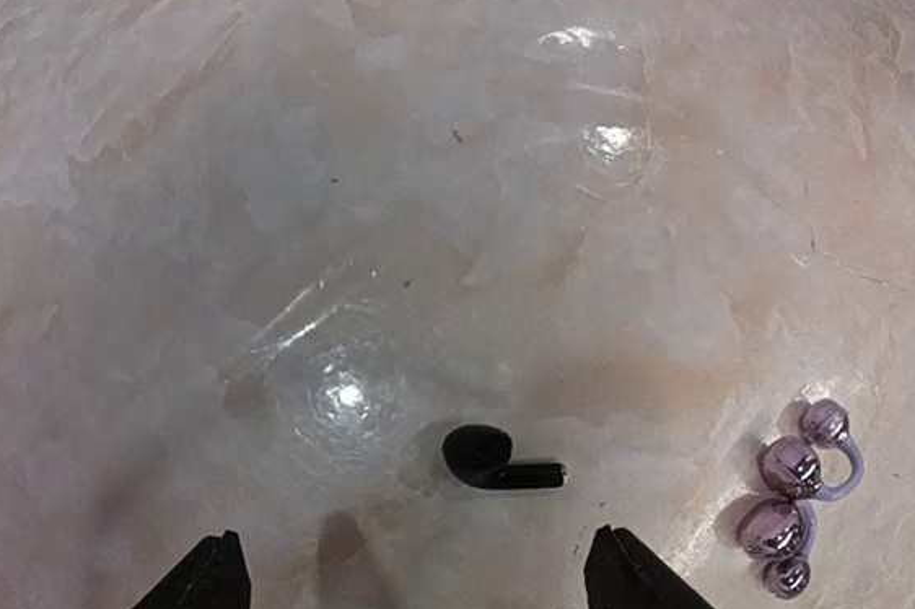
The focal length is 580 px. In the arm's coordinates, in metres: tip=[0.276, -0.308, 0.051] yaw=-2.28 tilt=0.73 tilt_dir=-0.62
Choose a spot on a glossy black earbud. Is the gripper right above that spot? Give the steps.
Glossy black earbud: pixel (477, 450)
Where the gripper would land: (430, 526)
Offset right in the image ~ 0.013 m
Offset up in the image ~ 0.019 m
Image right, in the arm's axes = (cos(yaw), sin(yaw)) = (cos(-2.28), sin(-2.28)) = (-0.651, -0.759)
Image up, in the arm's axes = (-sin(yaw), cos(yaw)) = (0.759, -0.651)
Move = offset right * image right + offset up * image up = 0.013 * (-0.651, -0.759) + 0.019 * (0.759, -0.651) = (0.006, -0.022) m
New position = tip + move = (0.276, -0.308) + (0.006, -0.022) = (0.282, -0.330) m
Length of the move = sqrt(0.006**2 + (-0.022)**2) = 0.023 m
Lined up (within 0.02 m)? 0.023 >= 0.02, so no
